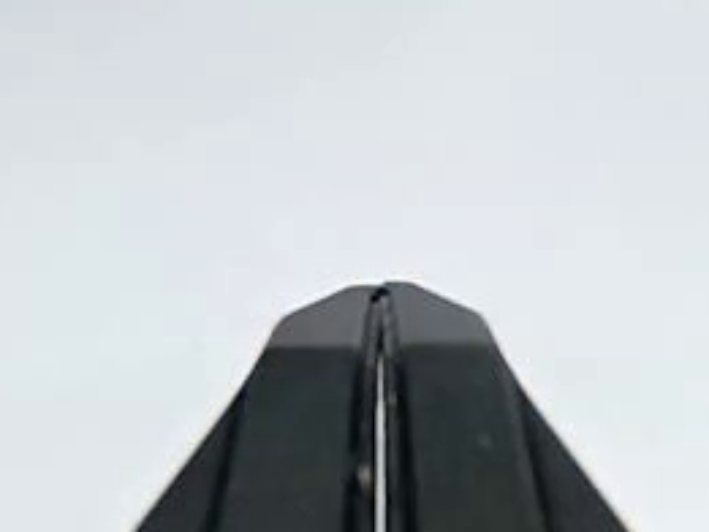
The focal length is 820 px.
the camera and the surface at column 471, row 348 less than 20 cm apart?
yes

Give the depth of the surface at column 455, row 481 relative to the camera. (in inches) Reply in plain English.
From where the picture was taken, the surface at column 455, row 481 is about 2.6 in away.

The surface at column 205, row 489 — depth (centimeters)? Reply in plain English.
In this image, the depth of the surface at column 205, row 489 is roughly 6.6 cm.

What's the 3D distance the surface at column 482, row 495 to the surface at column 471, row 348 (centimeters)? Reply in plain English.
Going straight from the surface at column 482, row 495 to the surface at column 471, row 348 covers 1.7 cm.

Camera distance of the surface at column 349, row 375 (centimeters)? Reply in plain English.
Relative to the camera, the surface at column 349, row 375 sits at a depth of 7.4 cm.

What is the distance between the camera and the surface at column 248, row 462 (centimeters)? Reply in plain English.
Relative to the camera, the surface at column 248, row 462 sits at a depth of 6.7 cm.

